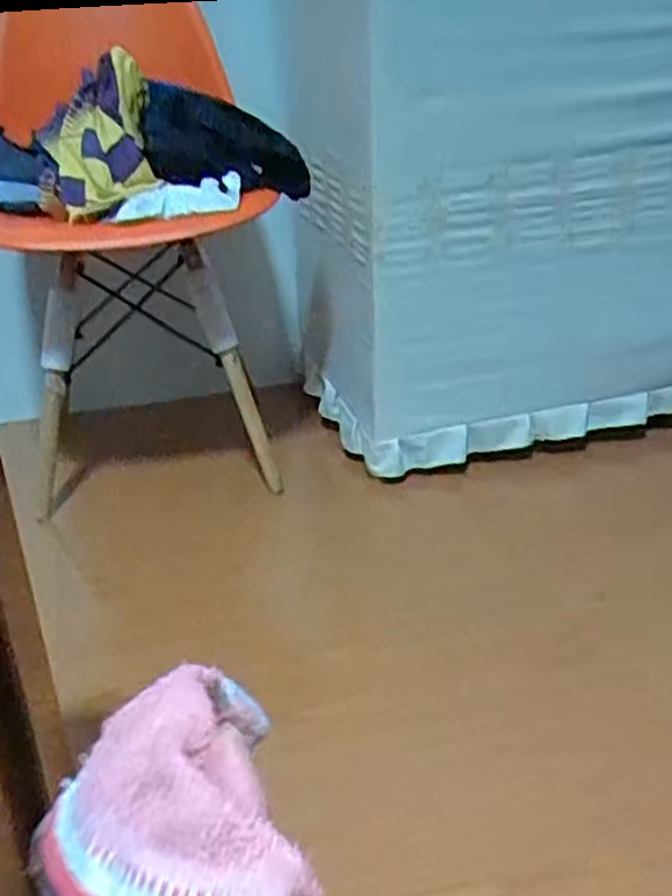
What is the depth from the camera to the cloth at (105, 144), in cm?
121.9
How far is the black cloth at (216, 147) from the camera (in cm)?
128.0
